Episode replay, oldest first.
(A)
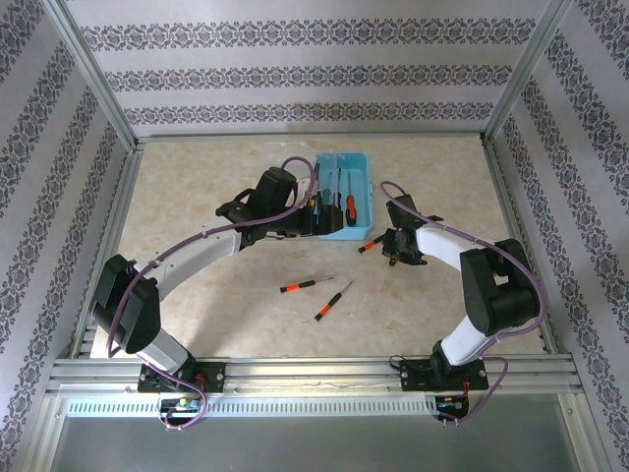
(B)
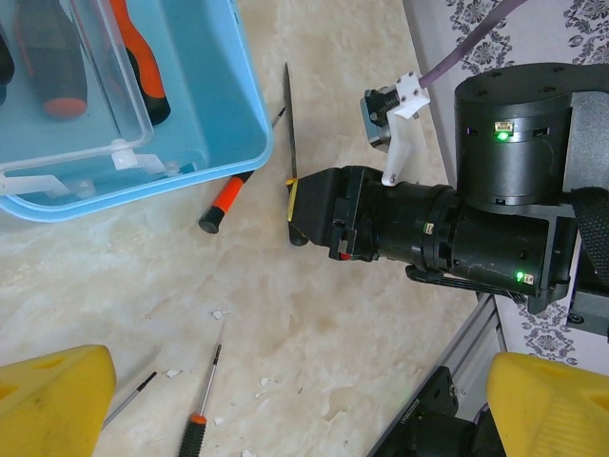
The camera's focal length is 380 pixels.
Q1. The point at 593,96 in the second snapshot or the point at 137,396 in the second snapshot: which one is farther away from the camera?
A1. the point at 137,396 in the second snapshot

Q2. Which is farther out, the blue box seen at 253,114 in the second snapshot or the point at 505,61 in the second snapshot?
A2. the point at 505,61 in the second snapshot

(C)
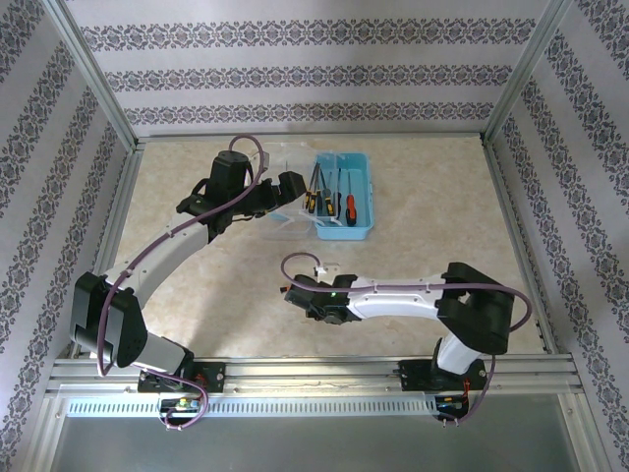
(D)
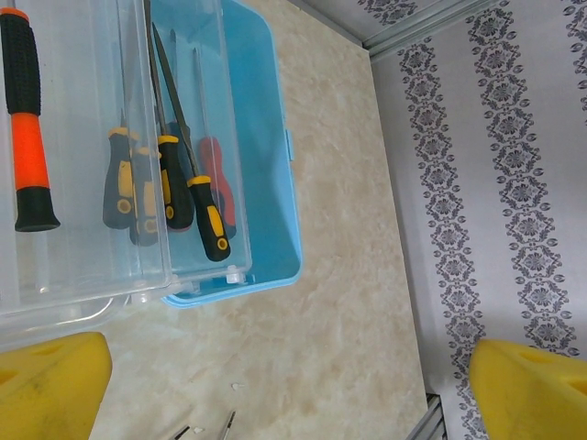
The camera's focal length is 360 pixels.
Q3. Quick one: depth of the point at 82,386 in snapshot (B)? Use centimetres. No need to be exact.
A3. about 8 cm

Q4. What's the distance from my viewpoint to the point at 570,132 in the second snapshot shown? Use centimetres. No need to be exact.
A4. about 16 cm

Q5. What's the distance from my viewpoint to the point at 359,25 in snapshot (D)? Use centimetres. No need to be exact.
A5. about 69 cm

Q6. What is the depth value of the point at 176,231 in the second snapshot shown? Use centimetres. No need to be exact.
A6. about 27 cm

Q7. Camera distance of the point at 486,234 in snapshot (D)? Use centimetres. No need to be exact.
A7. about 65 cm

